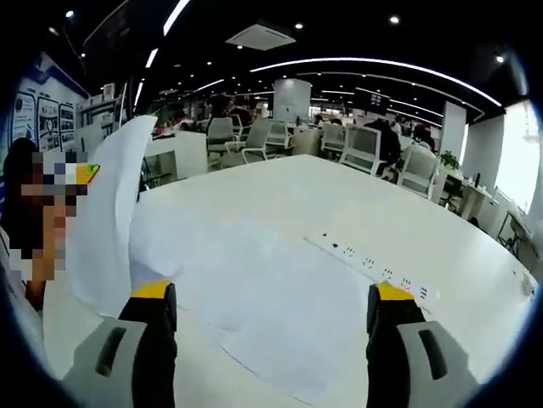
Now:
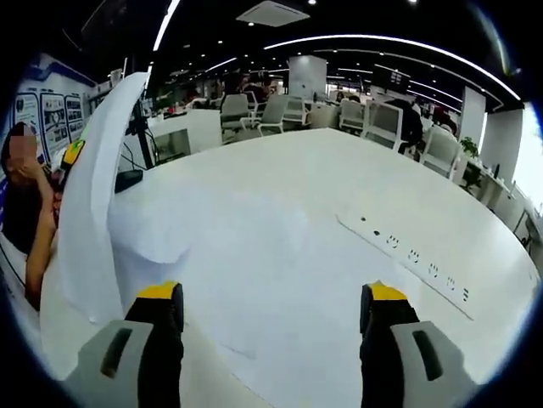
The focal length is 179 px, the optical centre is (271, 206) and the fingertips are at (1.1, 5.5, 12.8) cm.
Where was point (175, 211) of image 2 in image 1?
[171, 230]
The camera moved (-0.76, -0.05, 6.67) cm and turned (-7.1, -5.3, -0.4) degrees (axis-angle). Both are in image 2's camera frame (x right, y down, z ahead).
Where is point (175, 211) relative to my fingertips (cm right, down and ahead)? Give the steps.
Match in image 1: (171, 230)
Lens distortion: too large to triangulate
Estimated depth ~ 27.6 cm
Right of the camera ~ -16.7 cm
Down from the camera ~ 0.8 cm
Offset = (right, down, depth) - fingertips = (-16.7, 0.8, 27.6) - (1.1, 5.5, 12.8) = (-17.8, -4.7, 14.8) cm
Between the fingers? no
